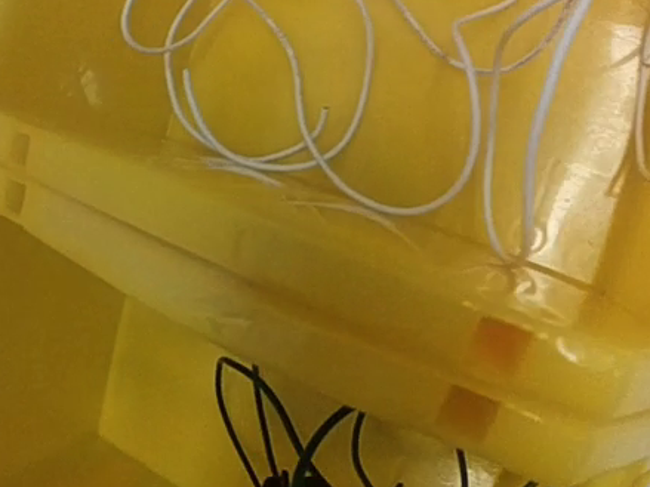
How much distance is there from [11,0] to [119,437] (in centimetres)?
15.7

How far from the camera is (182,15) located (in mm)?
141

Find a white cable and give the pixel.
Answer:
(428, 65)

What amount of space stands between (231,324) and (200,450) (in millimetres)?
115

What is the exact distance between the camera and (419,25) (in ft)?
0.427

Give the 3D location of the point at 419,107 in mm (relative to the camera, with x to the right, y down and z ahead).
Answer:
(26, -37, 132)

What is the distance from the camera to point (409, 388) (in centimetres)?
6.2

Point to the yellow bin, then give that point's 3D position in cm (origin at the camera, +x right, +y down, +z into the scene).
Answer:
(295, 302), at (-0.4, 0.8, 6.7)

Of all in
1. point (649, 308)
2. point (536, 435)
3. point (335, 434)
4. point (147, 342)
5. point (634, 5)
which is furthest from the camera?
point (147, 342)

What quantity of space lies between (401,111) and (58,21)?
93mm

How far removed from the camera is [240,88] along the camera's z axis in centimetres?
14.8

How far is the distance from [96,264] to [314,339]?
0.040m

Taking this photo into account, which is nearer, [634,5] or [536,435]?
[536,435]

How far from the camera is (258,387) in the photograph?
0.153 m

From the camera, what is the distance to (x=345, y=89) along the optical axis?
0.453 ft

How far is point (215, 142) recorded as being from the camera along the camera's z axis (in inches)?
5.88

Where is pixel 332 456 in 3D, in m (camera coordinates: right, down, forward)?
(0.003, 0.066, 0.146)

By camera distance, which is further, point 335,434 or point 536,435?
point 335,434

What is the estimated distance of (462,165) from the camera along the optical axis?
12.9 cm
